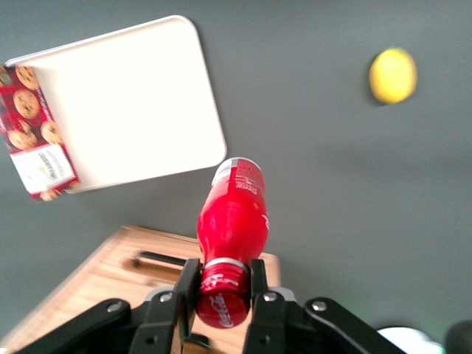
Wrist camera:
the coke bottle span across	0.043 meters
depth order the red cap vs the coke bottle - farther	the coke bottle
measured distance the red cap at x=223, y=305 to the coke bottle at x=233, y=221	0.054 meters
